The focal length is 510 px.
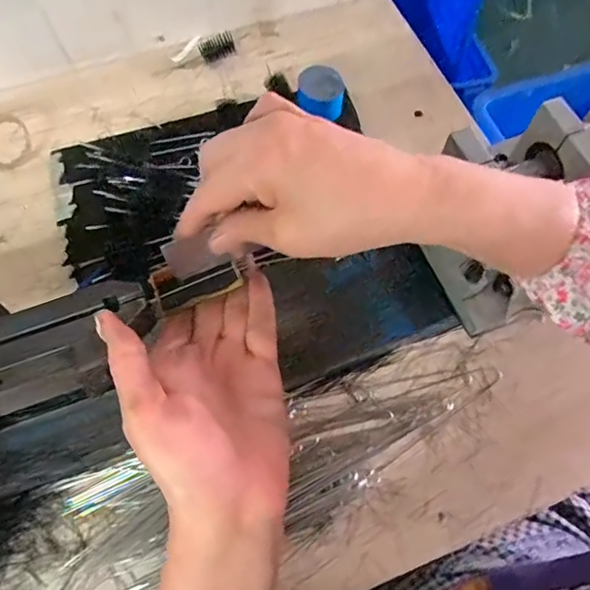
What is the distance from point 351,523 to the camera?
399mm

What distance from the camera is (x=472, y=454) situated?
42.1 centimetres

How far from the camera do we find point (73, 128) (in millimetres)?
547

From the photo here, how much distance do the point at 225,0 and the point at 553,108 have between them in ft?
1.343

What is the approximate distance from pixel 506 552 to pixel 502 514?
0.088 ft

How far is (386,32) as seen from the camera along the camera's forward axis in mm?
620

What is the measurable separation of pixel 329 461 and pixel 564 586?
189mm

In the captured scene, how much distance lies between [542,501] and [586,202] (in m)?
0.262

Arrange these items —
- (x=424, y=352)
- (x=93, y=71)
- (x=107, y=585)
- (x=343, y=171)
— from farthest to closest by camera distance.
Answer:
(x=93, y=71), (x=424, y=352), (x=107, y=585), (x=343, y=171)

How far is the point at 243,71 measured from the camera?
590mm

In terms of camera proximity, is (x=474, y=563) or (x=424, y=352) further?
(x=424, y=352)

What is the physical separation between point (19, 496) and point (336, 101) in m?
0.463

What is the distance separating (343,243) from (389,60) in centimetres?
43.8

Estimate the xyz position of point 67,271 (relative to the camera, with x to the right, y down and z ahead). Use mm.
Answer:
(-213, -22, 478)

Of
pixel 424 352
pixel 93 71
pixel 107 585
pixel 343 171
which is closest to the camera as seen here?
pixel 343 171

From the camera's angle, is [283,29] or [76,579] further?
[283,29]

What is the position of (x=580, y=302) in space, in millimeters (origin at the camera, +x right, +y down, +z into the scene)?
(146, 4, 261)

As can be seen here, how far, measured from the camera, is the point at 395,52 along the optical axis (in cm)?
60.4

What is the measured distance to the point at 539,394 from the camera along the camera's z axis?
44.9cm

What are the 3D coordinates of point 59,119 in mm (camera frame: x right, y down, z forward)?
(-256, -191, 555)

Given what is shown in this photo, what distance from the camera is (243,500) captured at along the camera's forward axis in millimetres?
243

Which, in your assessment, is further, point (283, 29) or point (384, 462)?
point (283, 29)

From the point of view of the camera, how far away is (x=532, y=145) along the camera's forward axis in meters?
0.364
